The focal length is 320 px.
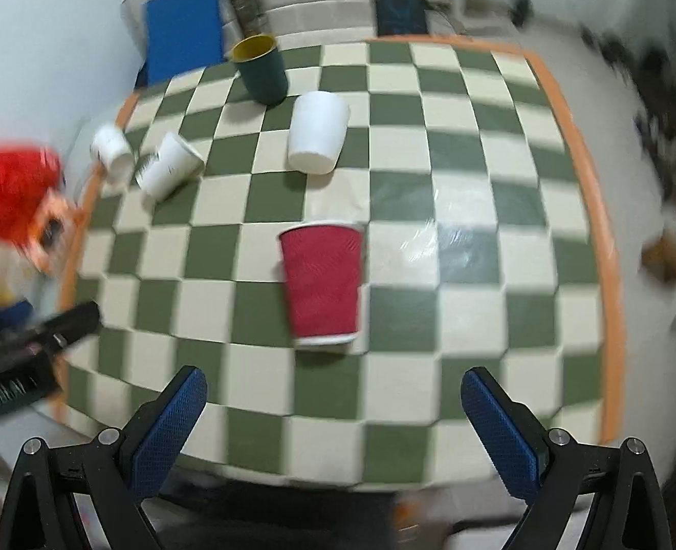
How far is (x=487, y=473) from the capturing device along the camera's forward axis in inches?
9.93

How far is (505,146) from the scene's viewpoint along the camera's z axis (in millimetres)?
339

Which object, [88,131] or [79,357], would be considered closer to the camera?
[79,357]

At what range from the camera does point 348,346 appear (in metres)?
0.304

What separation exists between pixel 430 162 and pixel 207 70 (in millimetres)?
427

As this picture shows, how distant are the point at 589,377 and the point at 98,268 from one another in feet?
2.193

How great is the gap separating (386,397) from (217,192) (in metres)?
0.310

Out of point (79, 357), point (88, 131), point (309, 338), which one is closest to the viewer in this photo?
point (309, 338)

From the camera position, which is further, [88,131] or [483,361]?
[88,131]

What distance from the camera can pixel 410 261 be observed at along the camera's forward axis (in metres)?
0.318

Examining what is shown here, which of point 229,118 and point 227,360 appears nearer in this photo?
point 227,360

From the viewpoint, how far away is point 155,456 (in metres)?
0.066

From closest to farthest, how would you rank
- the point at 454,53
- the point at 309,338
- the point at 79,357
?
the point at 309,338
the point at 79,357
the point at 454,53

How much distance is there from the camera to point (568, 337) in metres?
0.277

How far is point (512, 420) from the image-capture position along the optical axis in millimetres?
73

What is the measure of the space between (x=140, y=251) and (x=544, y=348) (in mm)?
508

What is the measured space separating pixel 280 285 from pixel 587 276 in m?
0.366

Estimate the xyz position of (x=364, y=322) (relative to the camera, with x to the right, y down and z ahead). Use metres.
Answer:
(0.027, 0.047, 0.308)

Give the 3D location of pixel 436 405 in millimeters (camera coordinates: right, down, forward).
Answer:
(98, 129, 280)

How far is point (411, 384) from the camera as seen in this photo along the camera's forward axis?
0.943ft

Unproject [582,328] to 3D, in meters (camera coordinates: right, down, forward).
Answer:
(0.284, 0.061, 0.276)

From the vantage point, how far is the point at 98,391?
1.036ft

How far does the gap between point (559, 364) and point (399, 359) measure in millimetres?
187
